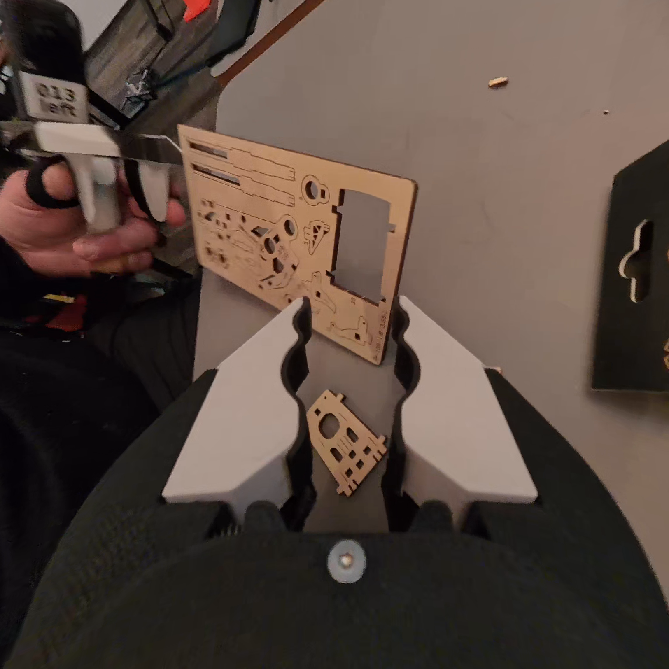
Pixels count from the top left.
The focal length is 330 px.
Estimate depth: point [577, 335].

That's 13.0 centimetres.

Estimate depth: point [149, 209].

That's 27.4 centimetres.

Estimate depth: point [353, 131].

That's 24.0 centimetres.

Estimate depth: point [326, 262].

That's 16.6 centimetres.

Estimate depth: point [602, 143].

That's 14.4 centimetres.

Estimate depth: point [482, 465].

That's 6.6 centimetres.

